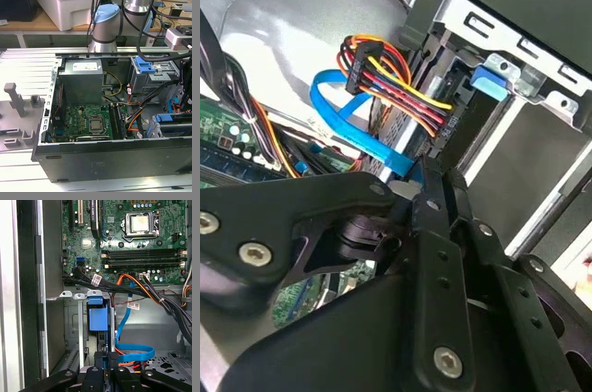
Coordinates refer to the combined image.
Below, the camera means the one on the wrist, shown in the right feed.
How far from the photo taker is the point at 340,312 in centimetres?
7.5

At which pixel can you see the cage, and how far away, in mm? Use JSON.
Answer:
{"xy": [534, 71], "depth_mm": 166}

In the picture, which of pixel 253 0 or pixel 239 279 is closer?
pixel 239 279

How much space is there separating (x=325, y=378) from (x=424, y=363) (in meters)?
0.017

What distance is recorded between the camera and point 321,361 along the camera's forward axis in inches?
2.51

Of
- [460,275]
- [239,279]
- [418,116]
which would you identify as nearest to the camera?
[239,279]

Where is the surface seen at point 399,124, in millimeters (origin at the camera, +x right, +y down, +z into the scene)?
(2, -41, 213)

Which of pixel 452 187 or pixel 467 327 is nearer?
pixel 467 327

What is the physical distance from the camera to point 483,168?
30.9cm

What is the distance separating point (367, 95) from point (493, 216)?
124mm

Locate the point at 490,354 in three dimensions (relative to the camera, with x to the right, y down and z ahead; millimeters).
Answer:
(21, 36, 80)

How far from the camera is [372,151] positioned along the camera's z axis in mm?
169

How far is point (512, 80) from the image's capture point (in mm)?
163

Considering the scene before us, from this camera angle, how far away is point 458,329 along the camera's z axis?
0.240 ft

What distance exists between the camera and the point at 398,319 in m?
0.079

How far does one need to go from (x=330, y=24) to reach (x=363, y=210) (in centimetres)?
23.5

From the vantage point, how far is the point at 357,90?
17.4cm

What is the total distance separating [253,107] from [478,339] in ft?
0.730
